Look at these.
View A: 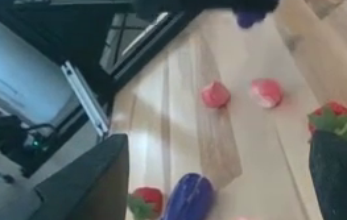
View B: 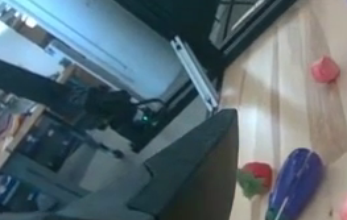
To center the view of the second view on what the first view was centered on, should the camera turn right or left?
right
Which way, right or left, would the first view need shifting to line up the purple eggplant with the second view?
right
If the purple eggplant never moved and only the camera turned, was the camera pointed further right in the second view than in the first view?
no
